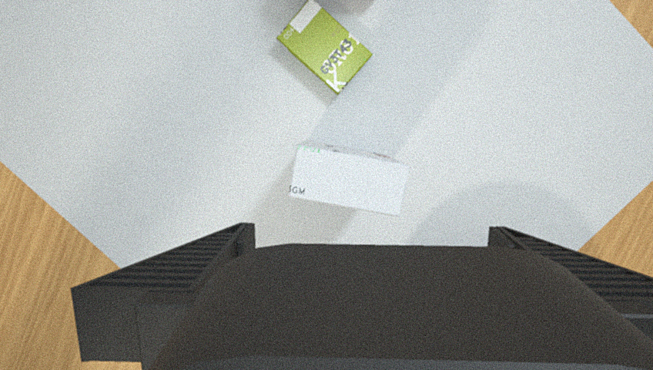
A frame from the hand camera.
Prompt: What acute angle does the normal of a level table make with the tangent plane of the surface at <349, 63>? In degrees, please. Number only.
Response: 90

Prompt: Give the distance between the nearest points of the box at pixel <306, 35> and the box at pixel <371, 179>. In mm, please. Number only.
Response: 35

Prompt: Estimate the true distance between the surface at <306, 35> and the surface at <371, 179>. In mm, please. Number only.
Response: 140

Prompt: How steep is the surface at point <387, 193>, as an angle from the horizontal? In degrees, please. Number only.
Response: 0

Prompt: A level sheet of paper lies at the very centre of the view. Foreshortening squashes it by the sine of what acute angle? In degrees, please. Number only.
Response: 83

